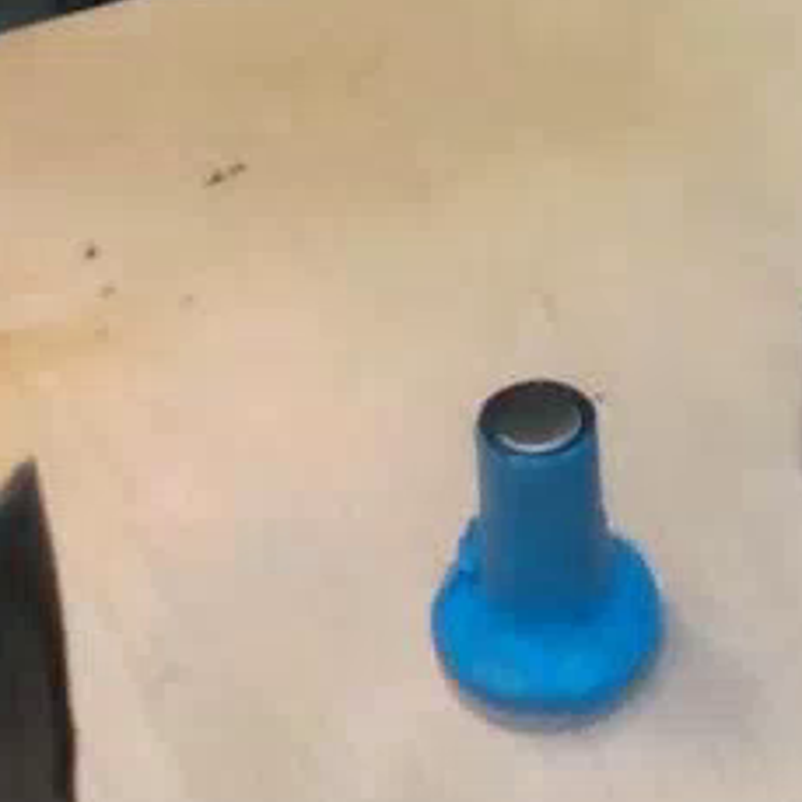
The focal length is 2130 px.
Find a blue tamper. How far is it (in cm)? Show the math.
Location: (548, 611)
Edges: (462, 532), (650, 576)
Span in the image = √((650 - 462)² + (576 - 532)²) = 193 px
Actual span ≈ 4.4 cm
Depth = focal length · actual span / span in the image = 2130 · 4.4 / 193 = 48.6 cm
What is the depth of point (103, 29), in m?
0.673
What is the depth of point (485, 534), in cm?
44.8
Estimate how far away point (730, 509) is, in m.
0.511
